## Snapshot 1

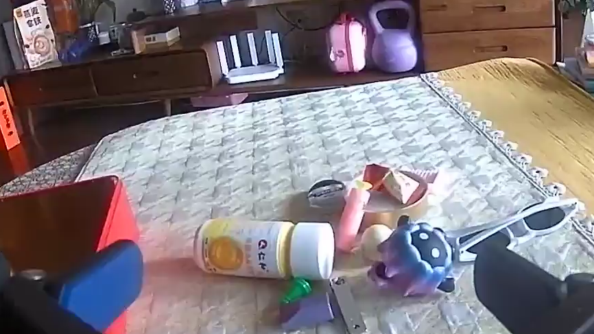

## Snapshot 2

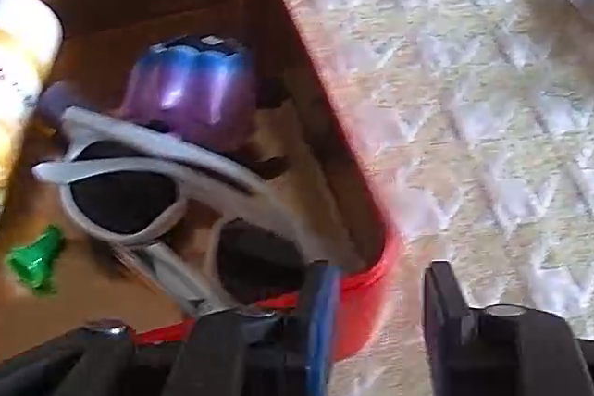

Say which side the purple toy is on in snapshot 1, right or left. Right.
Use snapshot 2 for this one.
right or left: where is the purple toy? Left.
